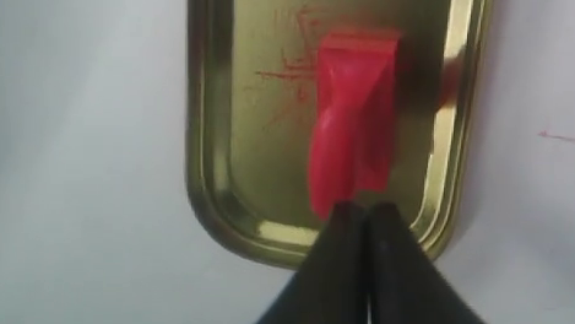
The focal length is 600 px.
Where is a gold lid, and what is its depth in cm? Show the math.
Position in the image: (229, 25)
Endpoints: (188, 51), (480, 56)
Apparent span = √((480 - 188)² + (56 - 51)²) = 292 px
Physical span ≈ 9.1 cm
Distance = focal length × physical span / apparent span = 600 × 9.1 / 292 = 18.7 cm
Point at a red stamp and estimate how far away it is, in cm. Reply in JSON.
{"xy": [356, 117], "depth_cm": 14.4}
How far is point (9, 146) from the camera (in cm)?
21.4
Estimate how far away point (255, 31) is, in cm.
18.7
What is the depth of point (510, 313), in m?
0.197
